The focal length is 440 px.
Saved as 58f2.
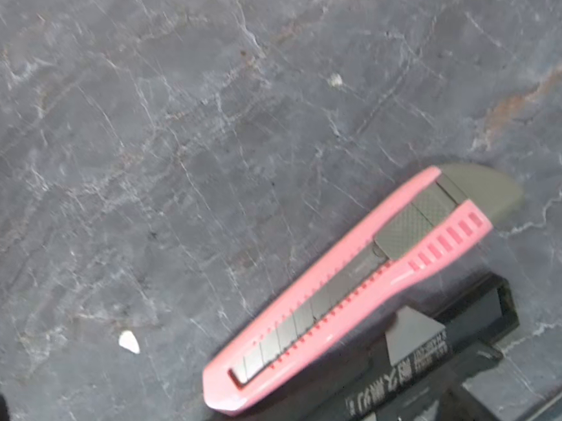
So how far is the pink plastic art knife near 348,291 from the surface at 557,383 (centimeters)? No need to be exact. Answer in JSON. {"value_cm": 8}
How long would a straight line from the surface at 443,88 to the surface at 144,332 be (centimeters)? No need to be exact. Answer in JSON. {"value_cm": 19}
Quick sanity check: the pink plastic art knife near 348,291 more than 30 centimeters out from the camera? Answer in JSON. {"value": false}
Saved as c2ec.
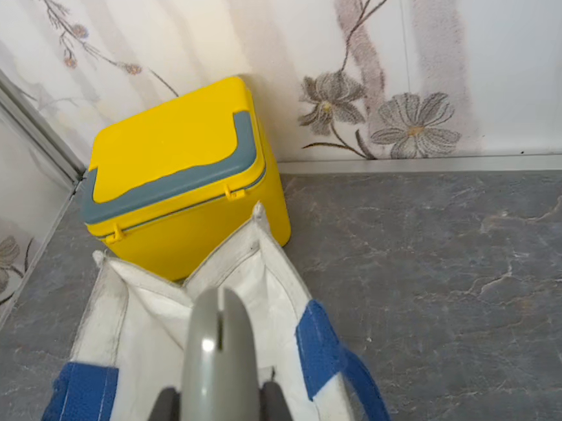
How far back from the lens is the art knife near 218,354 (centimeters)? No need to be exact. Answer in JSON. {"value_cm": 8}
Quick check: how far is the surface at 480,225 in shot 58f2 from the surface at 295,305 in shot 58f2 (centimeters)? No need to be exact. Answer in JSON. {"value_cm": 8}
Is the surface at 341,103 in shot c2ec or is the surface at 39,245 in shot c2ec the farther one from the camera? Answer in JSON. {"value": "surface at 39,245 in shot c2ec"}
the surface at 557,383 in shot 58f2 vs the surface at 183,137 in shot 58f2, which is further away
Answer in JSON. {"value": "surface at 183,137 in shot 58f2"}
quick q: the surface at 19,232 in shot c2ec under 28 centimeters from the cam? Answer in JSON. {"value": false}
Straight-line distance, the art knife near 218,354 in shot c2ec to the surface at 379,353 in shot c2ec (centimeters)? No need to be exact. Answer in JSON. {"value_cm": 41}
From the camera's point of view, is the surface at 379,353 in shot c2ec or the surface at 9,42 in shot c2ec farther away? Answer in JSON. {"value": "surface at 9,42 in shot c2ec"}
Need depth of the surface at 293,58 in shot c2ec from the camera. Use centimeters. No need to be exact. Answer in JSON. {"value_cm": 52}
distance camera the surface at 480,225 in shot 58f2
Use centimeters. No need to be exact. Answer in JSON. {"value_cm": 20}
